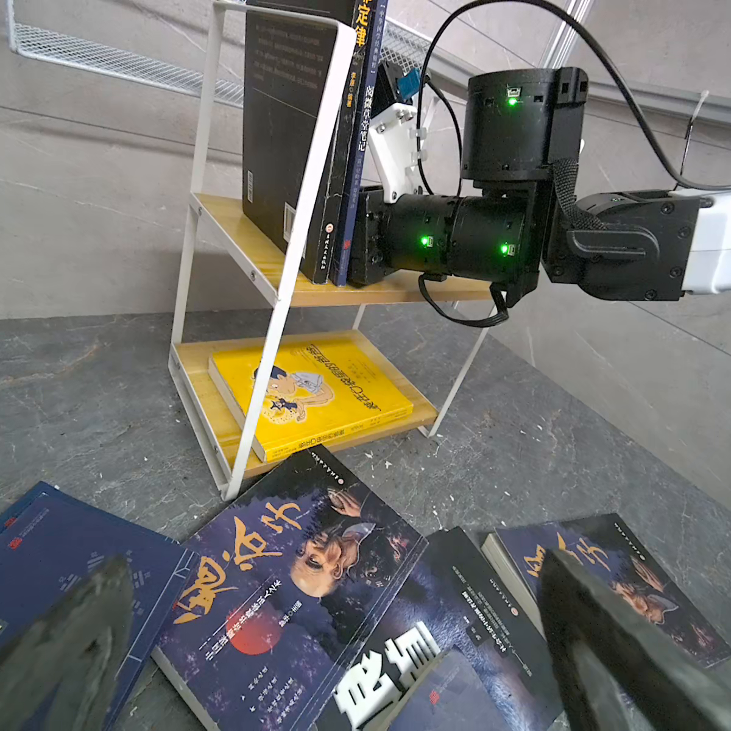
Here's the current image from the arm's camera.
(1) To push the navy book at [62, 536] off the farther of the photo's left and right edges, which side of it do I poke, right or left?
Solution: left
(2) Which side edge of the image is the navy book at [62, 536] not nearer to than the yellow book at [330, 397], right or left?
Solution: right
(3) First claim: the navy book at [62, 536] is nearer the camera than the yellow book at [330, 397]. Second claim: the yellow book at [330, 397] is nearer the camera than the navy book at [62, 536]. Which is true, the first claim or the second claim?
Solution: the first claim
